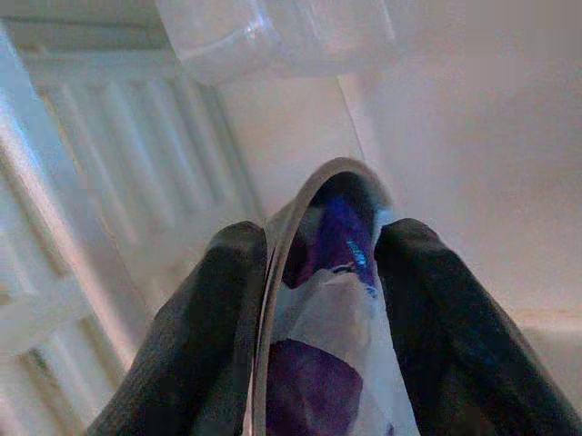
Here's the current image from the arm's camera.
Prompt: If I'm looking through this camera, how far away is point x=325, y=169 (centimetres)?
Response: From where the picture was taken, point x=325, y=169 is about 11.0 cm away.

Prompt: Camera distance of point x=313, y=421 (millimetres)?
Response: From where the picture was taken, point x=313, y=421 is about 106 mm away.

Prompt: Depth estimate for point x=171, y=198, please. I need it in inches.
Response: In this image, the depth of point x=171, y=198 is roughly 10.8 in.

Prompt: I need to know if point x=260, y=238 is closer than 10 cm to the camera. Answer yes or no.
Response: Yes

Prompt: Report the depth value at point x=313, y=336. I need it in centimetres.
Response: Point x=313, y=336 sits 10.9 cm from the camera.

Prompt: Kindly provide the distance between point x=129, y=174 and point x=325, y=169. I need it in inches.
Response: The direct distance between point x=129, y=174 and point x=325, y=169 works out to 7.4 in.

